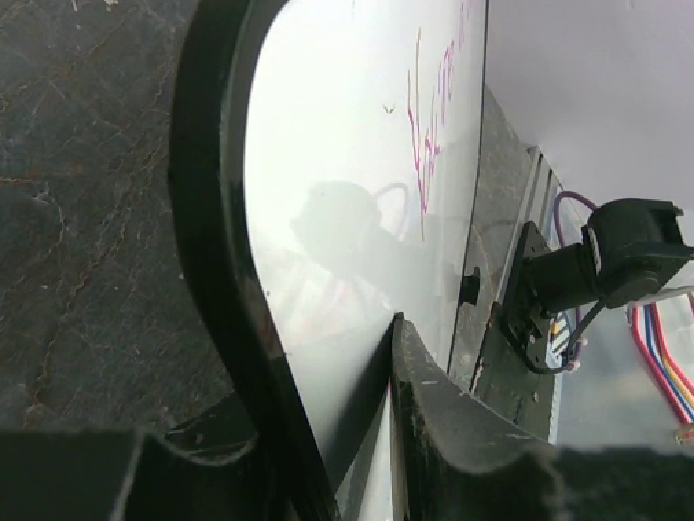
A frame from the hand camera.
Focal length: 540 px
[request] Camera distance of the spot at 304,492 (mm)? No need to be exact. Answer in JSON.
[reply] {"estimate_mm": 85}
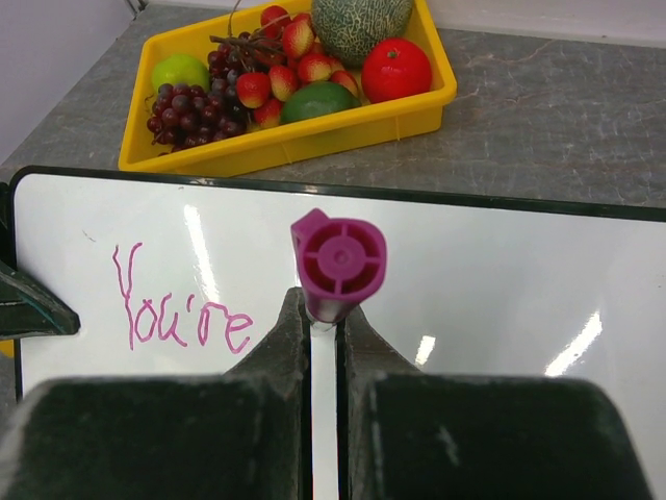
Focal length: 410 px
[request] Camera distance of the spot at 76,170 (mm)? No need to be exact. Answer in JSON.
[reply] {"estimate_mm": 260}
